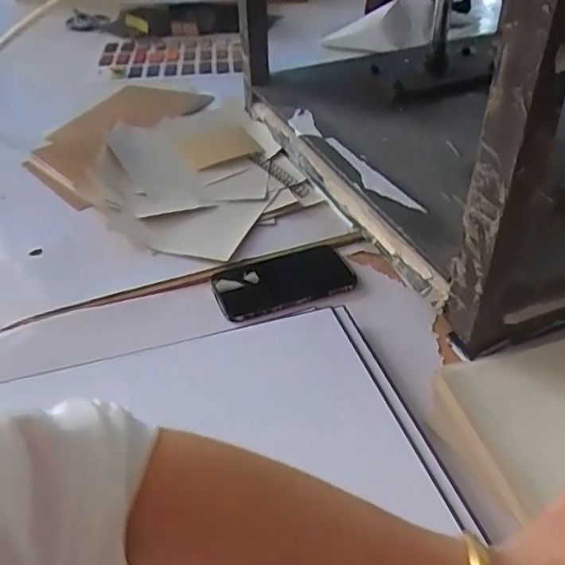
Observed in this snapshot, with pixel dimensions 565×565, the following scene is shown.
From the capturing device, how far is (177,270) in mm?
634

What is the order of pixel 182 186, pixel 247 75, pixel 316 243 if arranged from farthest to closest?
pixel 247 75 → pixel 182 186 → pixel 316 243

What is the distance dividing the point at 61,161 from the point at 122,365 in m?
0.385

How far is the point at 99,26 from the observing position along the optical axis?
1.265 m

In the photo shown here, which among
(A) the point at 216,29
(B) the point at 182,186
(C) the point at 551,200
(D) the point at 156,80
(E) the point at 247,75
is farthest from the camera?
(A) the point at 216,29

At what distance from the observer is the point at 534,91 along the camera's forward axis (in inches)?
14.70

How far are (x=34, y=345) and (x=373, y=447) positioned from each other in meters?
0.367

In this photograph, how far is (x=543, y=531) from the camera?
33.0 cm

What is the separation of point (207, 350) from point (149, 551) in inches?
11.73

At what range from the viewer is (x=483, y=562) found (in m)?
0.308

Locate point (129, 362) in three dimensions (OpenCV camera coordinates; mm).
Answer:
(-142, 74, 537)

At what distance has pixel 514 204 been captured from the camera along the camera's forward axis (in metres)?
0.435

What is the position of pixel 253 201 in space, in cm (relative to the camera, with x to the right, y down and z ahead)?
(-3.6, -10.1, 72.5)

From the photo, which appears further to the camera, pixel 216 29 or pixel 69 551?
pixel 216 29

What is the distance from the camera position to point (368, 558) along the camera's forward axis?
0.948 feet

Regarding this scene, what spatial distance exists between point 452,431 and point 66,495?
1.199ft

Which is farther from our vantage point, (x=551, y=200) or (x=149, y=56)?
(x=149, y=56)

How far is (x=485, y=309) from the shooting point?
50.0cm

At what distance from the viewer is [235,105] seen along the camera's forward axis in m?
0.907

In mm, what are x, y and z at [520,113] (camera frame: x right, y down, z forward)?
(159, -113, 386)

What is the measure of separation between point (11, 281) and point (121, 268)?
137mm

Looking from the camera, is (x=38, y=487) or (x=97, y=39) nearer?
(x=38, y=487)

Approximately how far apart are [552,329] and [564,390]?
0.065m
